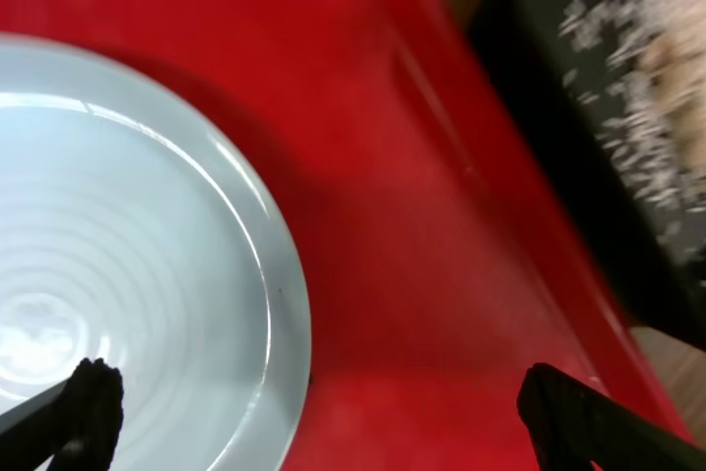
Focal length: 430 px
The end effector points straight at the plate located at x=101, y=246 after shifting 7.5 cm to the left and 0.6 cm up.
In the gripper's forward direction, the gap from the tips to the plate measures 5.6 cm.
